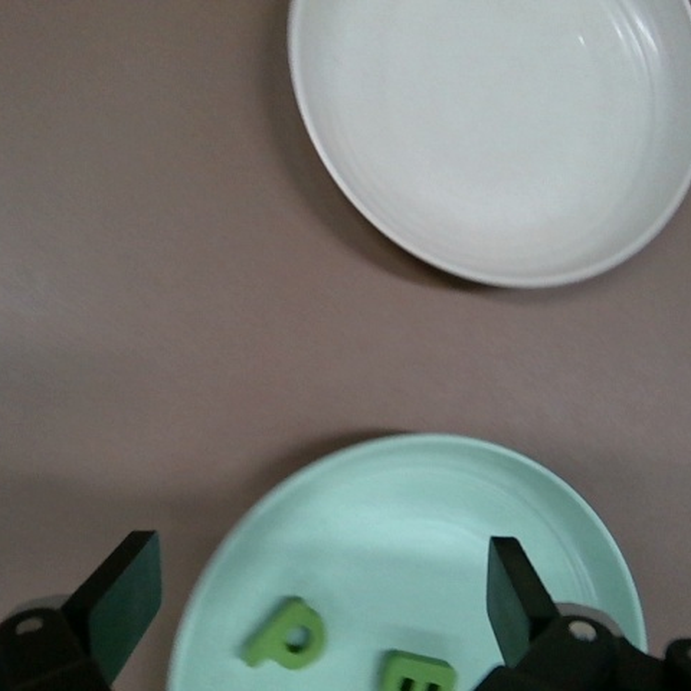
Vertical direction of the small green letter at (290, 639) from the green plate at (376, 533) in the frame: down
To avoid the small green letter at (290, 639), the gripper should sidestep right.
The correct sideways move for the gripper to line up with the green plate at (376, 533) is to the right.
